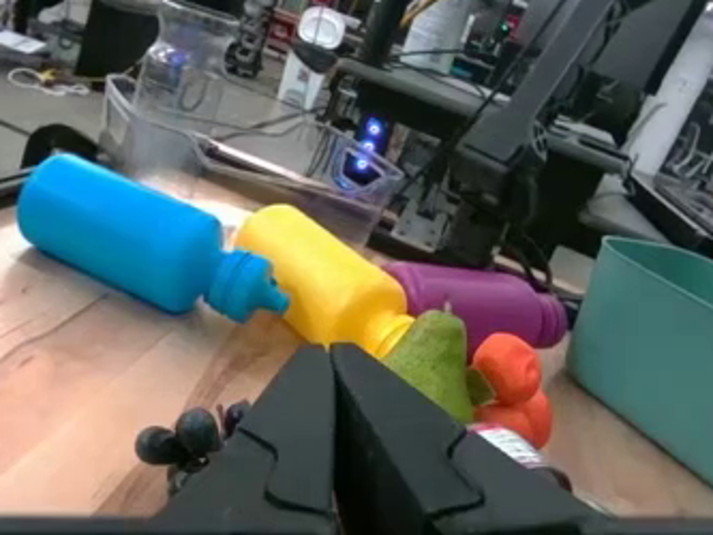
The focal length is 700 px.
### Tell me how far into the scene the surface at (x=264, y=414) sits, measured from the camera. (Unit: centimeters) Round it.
8 centimeters

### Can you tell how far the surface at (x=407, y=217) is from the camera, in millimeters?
811 millimeters

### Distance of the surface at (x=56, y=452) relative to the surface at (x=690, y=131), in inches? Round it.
212 inches

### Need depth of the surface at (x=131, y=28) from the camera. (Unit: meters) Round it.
4.23 meters

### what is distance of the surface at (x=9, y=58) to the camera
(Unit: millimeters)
3792 millimeters

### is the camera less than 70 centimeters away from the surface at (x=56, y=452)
Yes

